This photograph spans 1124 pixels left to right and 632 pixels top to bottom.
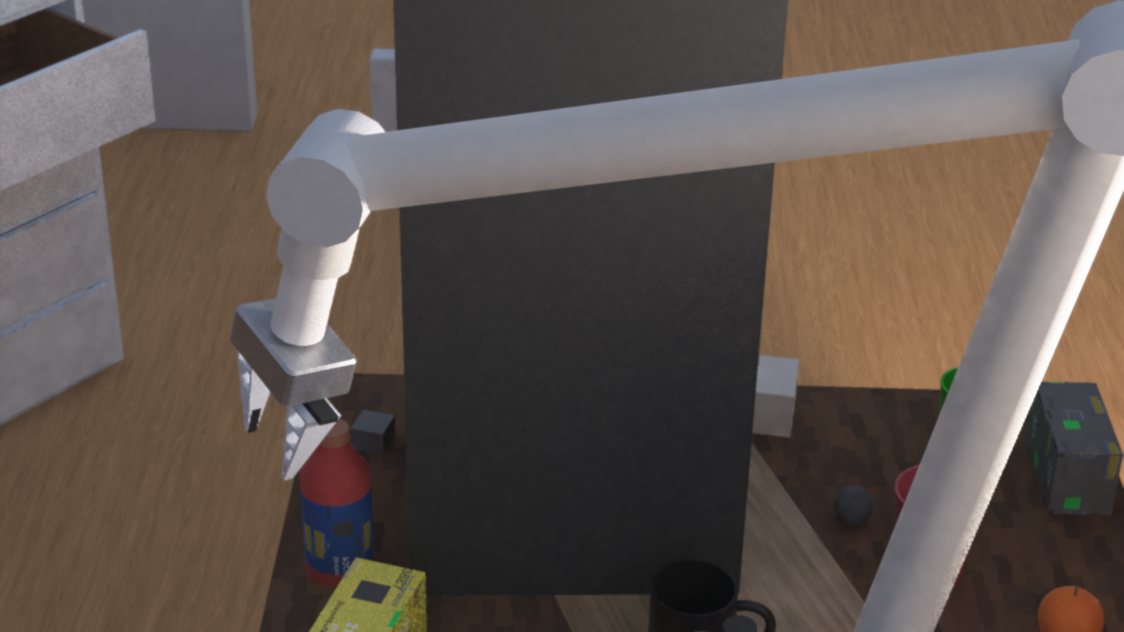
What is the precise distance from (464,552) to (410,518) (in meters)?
0.064

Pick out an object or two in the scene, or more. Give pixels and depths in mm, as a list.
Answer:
- bottle (335, 507): 1897 mm
- block (373, 432): 2118 mm

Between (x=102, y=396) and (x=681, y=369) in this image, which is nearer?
(x=681, y=369)

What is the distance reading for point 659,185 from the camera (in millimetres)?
1708

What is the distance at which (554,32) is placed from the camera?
163.1 centimetres

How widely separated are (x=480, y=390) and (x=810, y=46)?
2.837 metres

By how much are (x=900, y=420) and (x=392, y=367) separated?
1.357 meters

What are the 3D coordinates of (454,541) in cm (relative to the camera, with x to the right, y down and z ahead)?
(-10.1, 21.2, 190.6)

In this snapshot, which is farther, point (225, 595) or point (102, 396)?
point (102, 396)

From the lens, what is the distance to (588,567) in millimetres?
1927

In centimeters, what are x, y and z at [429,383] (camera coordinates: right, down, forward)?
(-11.8, 6.0, 181.0)

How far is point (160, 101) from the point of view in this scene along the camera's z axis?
4.072 meters

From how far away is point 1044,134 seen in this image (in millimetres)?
4158

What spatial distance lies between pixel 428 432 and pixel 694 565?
0.275m

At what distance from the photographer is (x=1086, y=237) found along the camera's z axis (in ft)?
4.234

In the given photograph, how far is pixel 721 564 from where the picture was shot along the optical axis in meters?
1.929

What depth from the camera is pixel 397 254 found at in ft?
12.148
